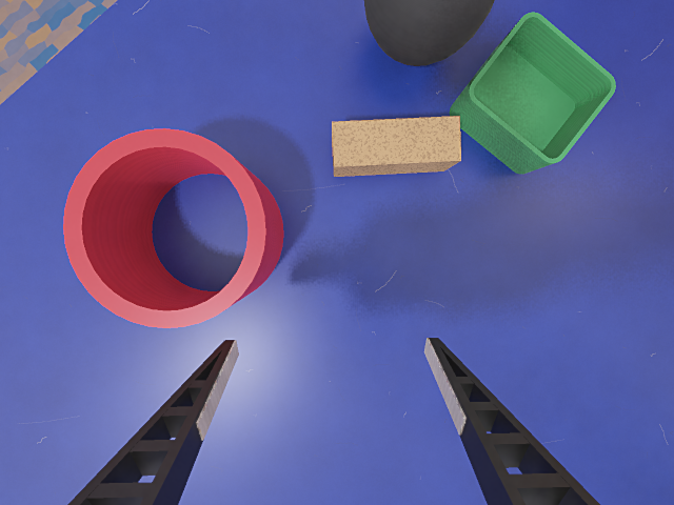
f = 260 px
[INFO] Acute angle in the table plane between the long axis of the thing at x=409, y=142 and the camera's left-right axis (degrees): 3
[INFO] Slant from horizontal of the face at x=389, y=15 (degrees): 76
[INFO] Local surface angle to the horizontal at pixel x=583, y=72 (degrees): 90
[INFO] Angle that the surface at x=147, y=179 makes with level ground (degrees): 90
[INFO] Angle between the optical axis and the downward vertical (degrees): 3
